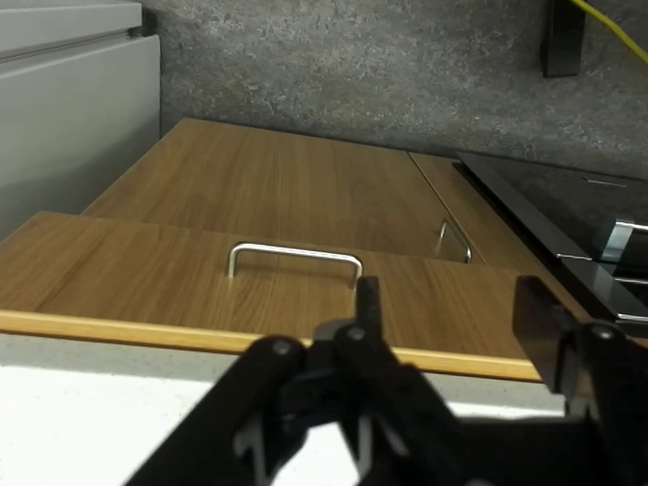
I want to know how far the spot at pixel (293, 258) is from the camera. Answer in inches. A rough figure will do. 17
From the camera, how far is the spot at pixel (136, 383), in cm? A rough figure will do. 30
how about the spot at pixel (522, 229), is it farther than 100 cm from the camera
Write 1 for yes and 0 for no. 0
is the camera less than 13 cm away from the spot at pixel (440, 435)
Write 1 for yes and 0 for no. 1
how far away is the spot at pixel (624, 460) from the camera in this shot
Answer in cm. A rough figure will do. 7
